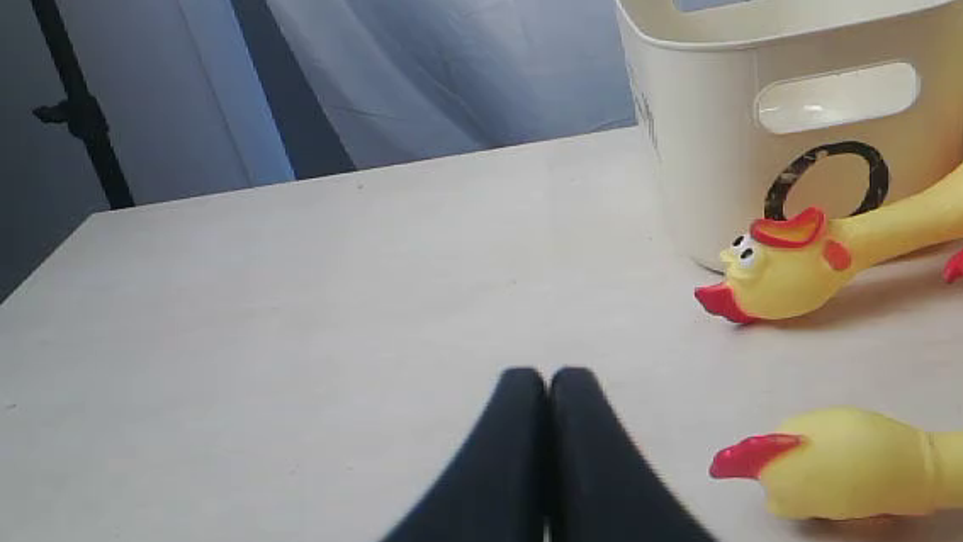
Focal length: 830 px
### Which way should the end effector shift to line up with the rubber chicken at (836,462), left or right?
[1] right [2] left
[1] right

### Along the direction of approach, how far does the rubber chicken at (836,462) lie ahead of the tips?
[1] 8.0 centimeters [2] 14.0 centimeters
[2] 14.0 centimeters

